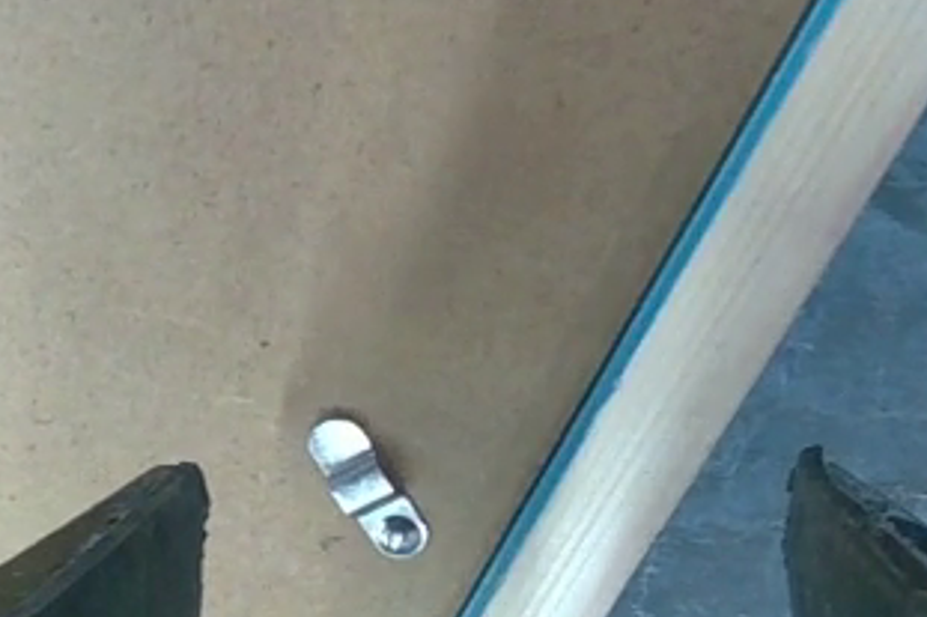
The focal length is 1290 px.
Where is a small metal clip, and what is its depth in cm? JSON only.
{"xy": [368, 490], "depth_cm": 17.7}
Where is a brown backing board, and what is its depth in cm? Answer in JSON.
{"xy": [16, 55], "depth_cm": 15.6}
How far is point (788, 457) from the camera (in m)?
0.182
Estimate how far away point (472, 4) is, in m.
0.152
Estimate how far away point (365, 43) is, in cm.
15.4
